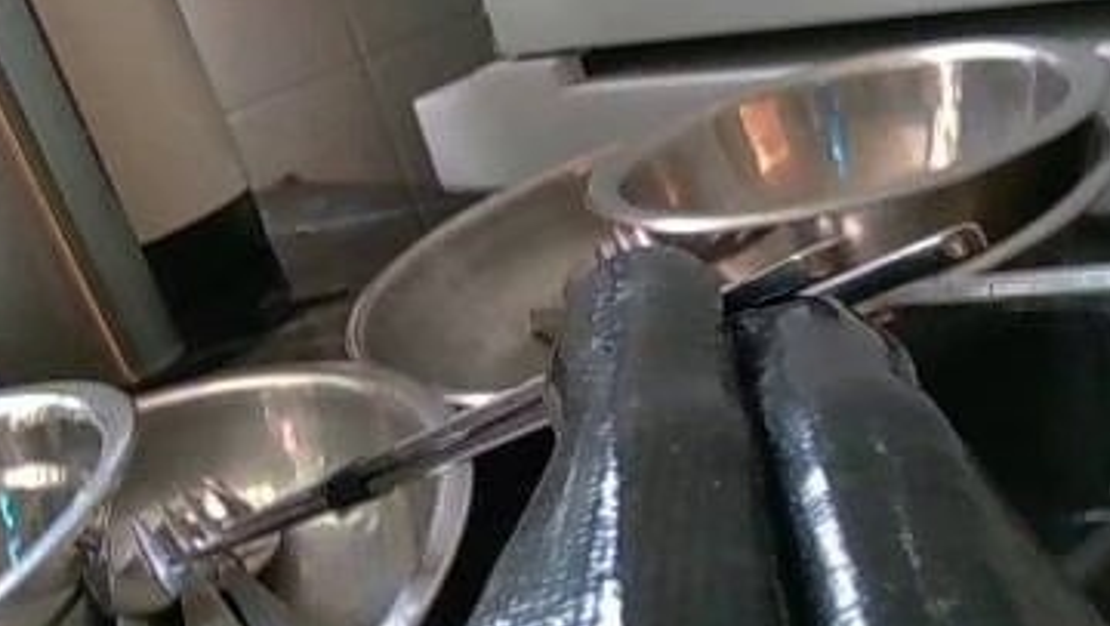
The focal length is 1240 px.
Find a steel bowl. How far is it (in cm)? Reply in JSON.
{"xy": [889, 146], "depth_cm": 32.5}
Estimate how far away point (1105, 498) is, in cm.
21.5
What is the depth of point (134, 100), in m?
0.49
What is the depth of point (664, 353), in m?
0.08
